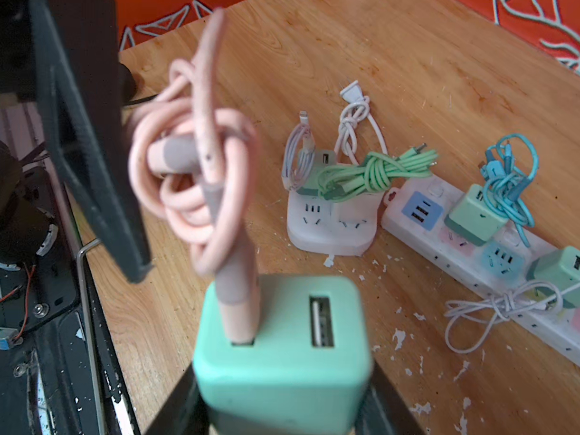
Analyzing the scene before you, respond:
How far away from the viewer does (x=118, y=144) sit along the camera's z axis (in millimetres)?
85

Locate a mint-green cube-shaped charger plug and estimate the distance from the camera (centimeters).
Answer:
(282, 345), 7.4 centimeters

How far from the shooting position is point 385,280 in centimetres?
35.1

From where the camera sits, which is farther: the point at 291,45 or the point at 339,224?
the point at 291,45

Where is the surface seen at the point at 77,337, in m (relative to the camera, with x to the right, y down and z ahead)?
(-0.216, 0.113, 0.332)

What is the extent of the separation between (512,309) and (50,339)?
449mm

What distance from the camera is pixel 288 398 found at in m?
0.074

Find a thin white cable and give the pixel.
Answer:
[494,311]

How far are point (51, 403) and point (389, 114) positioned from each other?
0.494 m

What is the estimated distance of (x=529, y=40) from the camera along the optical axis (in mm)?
533

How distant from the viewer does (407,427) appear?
7.0 centimetres

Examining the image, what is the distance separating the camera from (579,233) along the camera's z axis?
1.214ft

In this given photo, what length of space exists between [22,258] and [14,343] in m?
0.081

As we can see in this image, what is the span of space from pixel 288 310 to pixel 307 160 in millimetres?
240

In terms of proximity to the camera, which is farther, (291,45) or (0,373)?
(291,45)

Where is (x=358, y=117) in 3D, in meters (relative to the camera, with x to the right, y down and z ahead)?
(0.093, -0.129, 0.427)

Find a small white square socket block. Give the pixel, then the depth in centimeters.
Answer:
(330, 233), 34.2 centimeters

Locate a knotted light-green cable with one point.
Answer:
[375, 169]

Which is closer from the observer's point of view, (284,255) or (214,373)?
(214,373)

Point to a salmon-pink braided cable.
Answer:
[192,169]

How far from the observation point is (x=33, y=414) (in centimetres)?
30.2

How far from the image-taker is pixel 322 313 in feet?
0.259
